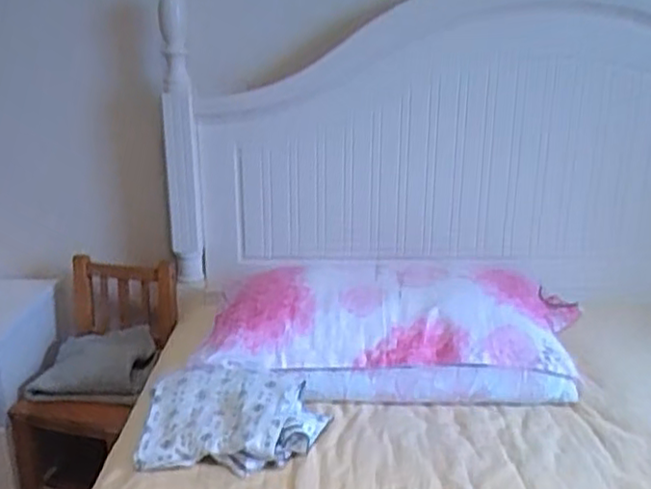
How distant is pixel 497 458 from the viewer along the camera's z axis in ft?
3.613

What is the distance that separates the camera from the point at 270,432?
107.1cm

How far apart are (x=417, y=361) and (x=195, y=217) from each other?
680 mm

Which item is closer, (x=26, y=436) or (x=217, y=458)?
(x=217, y=458)

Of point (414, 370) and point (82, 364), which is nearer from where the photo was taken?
point (414, 370)

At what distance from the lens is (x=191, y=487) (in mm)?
1063

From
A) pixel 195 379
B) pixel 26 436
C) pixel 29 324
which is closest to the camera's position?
pixel 195 379

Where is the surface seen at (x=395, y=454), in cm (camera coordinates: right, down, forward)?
(11.7, 35.2, 113.9)

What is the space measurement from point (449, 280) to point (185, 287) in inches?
25.84

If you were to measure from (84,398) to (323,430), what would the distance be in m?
0.668

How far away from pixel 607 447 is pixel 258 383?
1.936ft

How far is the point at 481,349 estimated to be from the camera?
127.9cm

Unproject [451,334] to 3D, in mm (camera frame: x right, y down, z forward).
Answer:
(239, 171, 1294)

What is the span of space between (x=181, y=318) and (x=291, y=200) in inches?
15.29

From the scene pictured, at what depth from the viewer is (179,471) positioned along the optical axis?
108.8cm

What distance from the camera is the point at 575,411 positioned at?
4.094 ft

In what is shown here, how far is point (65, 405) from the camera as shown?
1.542 meters

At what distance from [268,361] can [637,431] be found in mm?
656

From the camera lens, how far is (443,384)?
128.1cm

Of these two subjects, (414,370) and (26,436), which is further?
(26,436)

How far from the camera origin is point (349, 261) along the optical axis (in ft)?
5.330

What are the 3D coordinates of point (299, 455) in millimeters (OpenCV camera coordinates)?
(-43, 343, 1104)

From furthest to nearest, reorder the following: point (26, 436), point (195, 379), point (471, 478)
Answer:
point (26, 436) > point (195, 379) > point (471, 478)
